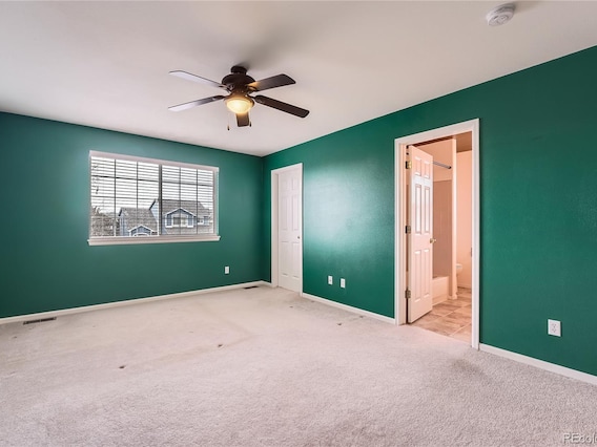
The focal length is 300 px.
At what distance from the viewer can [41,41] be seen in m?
2.12

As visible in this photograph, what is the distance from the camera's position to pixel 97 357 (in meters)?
2.64

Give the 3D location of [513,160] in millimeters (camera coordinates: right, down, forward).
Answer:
(1879, -558, 2662)

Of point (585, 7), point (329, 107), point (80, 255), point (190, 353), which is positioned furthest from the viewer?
point (80, 255)

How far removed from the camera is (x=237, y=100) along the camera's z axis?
2418 millimetres

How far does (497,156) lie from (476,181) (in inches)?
10.3

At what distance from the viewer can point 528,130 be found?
8.48 feet

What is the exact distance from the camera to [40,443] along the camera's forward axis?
159cm

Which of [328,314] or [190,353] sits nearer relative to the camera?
[190,353]

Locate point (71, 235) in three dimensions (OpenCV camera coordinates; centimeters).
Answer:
(-300, 16, 394)

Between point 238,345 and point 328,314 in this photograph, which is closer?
point 238,345

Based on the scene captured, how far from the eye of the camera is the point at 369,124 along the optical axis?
386cm

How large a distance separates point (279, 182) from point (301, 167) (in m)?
0.80

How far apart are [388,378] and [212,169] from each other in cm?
425

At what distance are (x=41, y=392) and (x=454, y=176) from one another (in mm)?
5331

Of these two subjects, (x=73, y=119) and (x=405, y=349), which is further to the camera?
(x=73, y=119)

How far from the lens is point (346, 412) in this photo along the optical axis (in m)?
1.89

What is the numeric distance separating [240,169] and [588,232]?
4.74m

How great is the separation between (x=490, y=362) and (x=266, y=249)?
3941 mm

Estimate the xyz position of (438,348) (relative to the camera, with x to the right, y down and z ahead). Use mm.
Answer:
(1330, 1191, 2878)

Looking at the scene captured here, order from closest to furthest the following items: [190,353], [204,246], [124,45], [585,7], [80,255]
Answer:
1. [585,7]
2. [124,45]
3. [190,353]
4. [80,255]
5. [204,246]

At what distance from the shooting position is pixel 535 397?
208cm

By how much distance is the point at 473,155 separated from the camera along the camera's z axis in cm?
290
